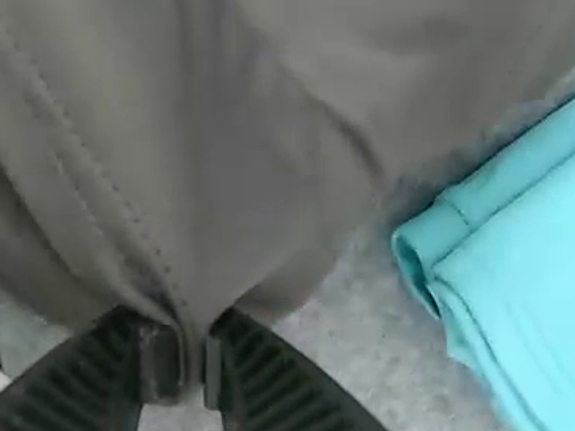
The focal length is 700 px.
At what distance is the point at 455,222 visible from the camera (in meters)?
0.230

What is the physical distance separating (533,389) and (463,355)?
1.09 inches

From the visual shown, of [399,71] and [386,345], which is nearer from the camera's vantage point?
[399,71]

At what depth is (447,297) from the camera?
222 millimetres

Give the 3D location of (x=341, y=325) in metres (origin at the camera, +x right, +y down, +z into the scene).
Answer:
(0.019, 0.039, 0.251)

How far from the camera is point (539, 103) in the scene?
249 mm

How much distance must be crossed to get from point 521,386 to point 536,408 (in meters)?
0.012

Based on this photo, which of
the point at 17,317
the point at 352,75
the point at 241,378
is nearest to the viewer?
the point at 241,378

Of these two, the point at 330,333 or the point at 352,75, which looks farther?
the point at 330,333

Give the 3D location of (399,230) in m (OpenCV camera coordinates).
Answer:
(0.036, 0.005, 0.233)

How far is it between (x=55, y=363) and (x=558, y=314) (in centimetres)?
18.2

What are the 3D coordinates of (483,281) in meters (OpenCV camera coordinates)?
(0.060, 0.020, 0.223)

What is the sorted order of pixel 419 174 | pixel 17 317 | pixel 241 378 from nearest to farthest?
1. pixel 241 378
2. pixel 17 317
3. pixel 419 174

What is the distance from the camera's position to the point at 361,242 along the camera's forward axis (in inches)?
9.61

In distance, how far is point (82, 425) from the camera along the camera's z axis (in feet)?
0.318

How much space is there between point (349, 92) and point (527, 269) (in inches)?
3.60

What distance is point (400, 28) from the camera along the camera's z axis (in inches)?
7.02

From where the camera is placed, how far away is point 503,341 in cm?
23.4

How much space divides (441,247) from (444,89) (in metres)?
0.057

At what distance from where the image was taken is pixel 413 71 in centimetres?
18.4

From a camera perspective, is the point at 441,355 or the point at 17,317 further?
the point at 441,355

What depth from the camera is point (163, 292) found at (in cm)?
13.5

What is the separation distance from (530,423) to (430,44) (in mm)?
143
